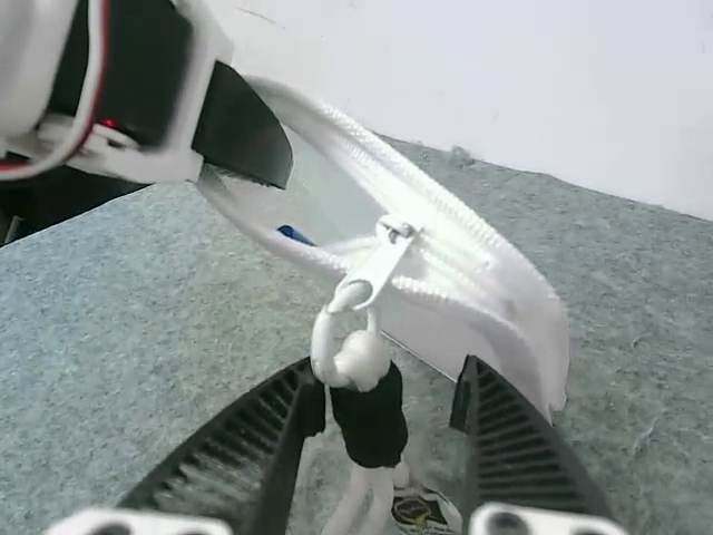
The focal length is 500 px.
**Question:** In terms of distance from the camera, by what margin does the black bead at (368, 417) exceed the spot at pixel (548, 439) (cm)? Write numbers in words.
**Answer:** three centimetres

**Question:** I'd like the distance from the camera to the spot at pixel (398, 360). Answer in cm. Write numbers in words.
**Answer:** thirty-one centimetres

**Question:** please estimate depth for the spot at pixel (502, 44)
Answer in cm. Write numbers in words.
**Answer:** fifty-one centimetres

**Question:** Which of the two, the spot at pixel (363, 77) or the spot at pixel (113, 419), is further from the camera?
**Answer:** the spot at pixel (363, 77)

